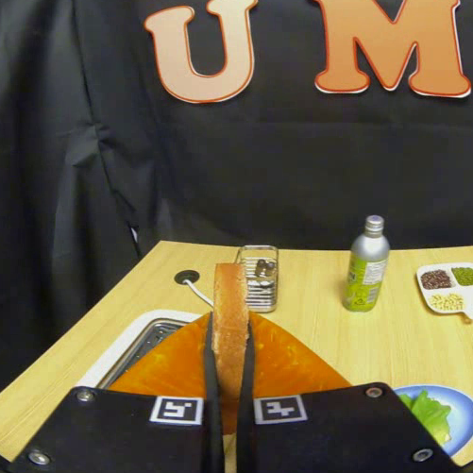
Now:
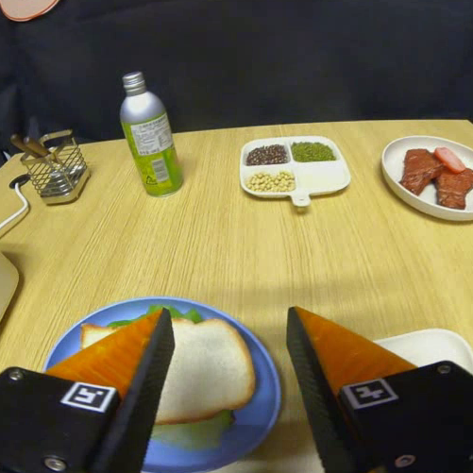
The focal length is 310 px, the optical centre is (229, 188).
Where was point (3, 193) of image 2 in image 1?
[170, 285]
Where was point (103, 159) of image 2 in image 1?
[283, 272]
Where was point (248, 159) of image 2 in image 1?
[423, 282]
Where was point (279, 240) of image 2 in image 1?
[459, 343]
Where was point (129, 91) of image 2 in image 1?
[370, 233]
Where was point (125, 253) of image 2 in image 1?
[351, 363]
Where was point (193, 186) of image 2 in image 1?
[384, 304]
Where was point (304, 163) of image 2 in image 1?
[466, 287]
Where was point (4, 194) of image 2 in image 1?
[173, 288]
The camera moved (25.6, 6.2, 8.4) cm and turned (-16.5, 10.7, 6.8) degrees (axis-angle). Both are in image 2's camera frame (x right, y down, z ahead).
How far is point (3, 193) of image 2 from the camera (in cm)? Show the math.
Same point in image 1: (170, 285)
Lens distortion: too large to triangulate
Depth by eye ~ 51.2 cm
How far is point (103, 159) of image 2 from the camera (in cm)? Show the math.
Same point in image 1: (283, 272)
Lens distortion: too large to triangulate
Depth by eye ~ 57.8 cm
